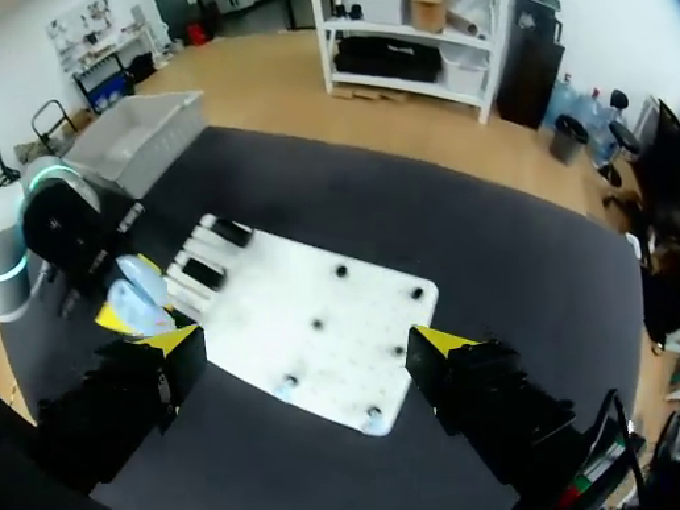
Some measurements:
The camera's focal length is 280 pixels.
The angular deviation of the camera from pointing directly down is 29 degrees.
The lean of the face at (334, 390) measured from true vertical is 89 degrees.
